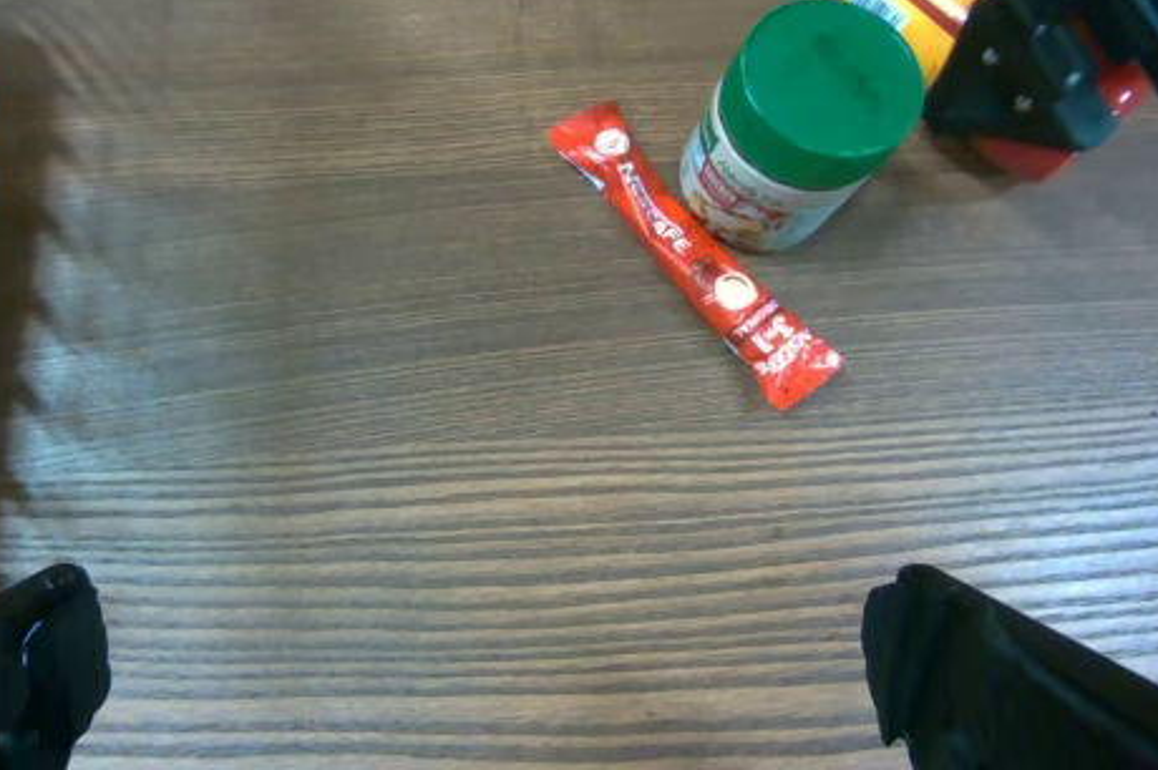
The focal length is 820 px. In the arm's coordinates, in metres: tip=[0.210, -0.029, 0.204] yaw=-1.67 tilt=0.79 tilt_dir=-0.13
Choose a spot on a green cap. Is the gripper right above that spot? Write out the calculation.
Green cap: at (824, 91)
Where the gripper would land: (473, 604)
Gap right in the picture ≈ 0.117 m
Gap up in the picture ≈ 0.169 m
Picture right, in the arm's axes = (cos(yaw), sin(yaw)) = (cos(-1.67), sin(-1.67)) = (-0.099, -0.995)
Picture up, in the arm's axes = (-sin(yaw), cos(yaw)) = (0.995, -0.099)
Move = gap right × picture right + gap up × picture up = 0.117 × (-0.099, -0.995) + 0.169 × (0.995, -0.099) = (0.157, -0.133) m
New position = tip + move = (0.210, -0.029) + (0.157, -0.133) = (0.367, -0.162) m
Length of the move = √(0.157² + (-0.133)²) = 0.206 m
Lined up (within 0.02 m)? 0.206 ≥ 0.02, so no
